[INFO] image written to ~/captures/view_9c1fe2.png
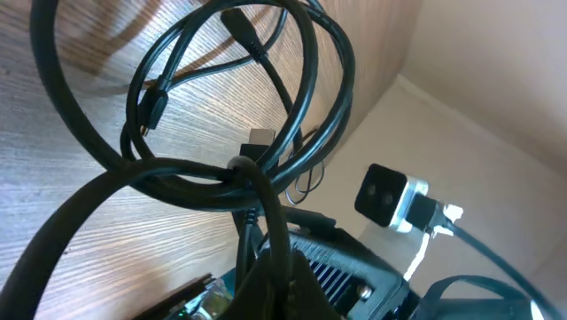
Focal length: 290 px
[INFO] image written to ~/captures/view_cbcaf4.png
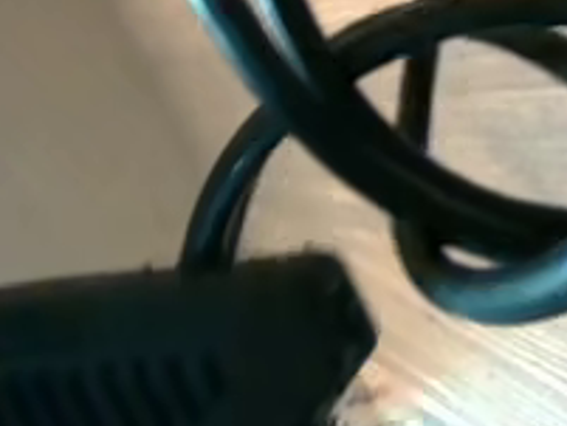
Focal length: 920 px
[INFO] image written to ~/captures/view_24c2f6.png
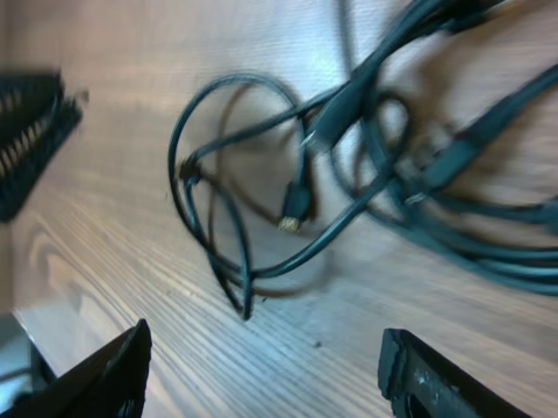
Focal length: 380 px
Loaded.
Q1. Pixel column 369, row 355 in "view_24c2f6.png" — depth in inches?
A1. Estimated at 7.9 in.

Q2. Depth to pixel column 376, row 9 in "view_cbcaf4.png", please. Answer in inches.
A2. It's about 12.3 in away.

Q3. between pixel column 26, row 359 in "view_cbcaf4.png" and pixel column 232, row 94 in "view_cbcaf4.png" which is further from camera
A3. Pixel column 232, row 94 in "view_cbcaf4.png", it's more distant.

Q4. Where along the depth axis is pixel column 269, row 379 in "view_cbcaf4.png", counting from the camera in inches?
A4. The camera is 4.7 in from pixel column 269, row 379 in "view_cbcaf4.png".

